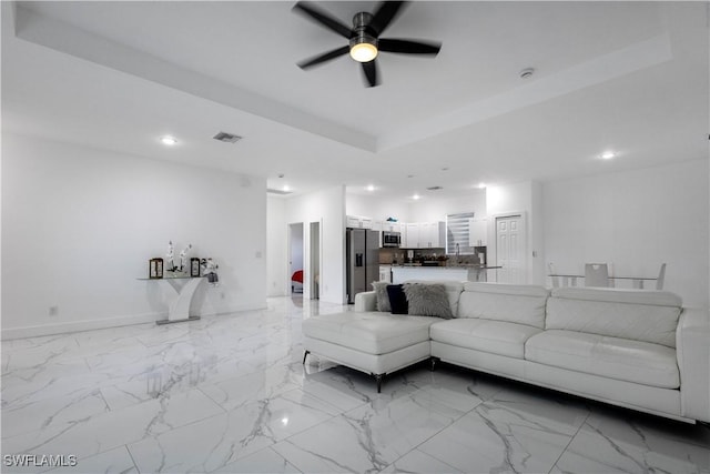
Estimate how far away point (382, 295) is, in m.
3.863
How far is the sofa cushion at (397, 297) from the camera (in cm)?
373.6
